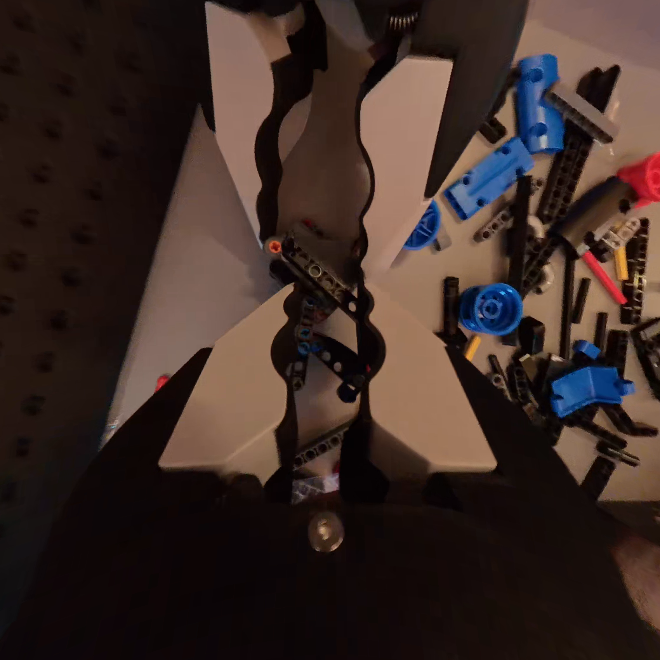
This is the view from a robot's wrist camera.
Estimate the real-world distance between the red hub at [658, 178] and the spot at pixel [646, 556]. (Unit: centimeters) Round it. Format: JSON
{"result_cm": 23}
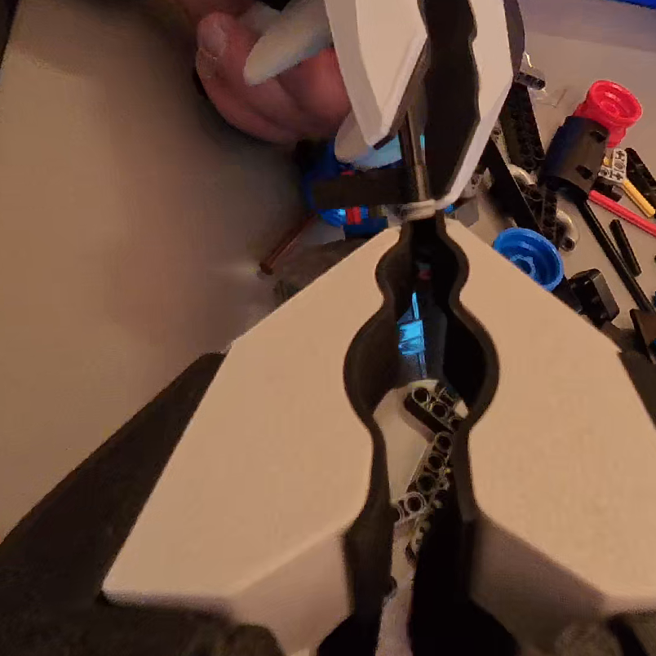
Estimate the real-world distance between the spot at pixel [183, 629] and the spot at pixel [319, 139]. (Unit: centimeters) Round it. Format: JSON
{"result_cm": 24}
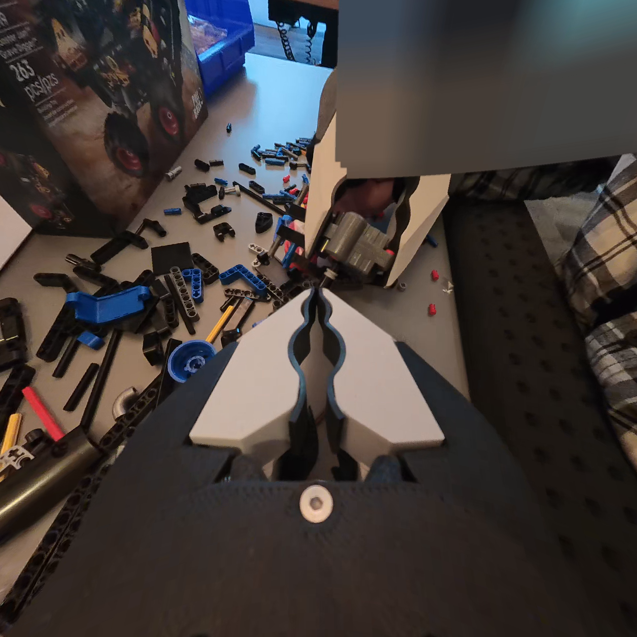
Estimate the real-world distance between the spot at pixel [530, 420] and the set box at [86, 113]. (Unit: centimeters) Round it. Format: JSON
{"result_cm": 38}
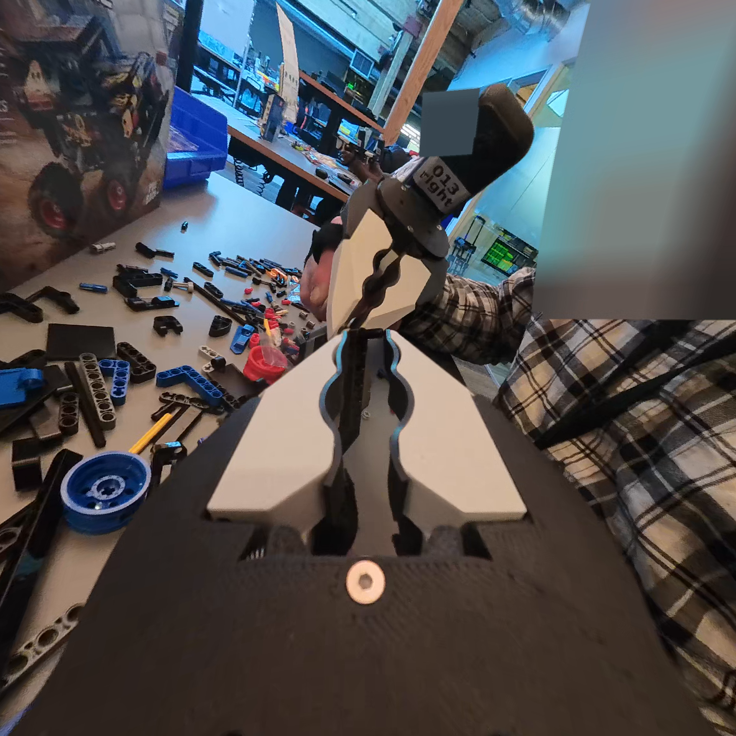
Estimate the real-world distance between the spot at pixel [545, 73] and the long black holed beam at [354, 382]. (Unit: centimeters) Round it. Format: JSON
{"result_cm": 489}
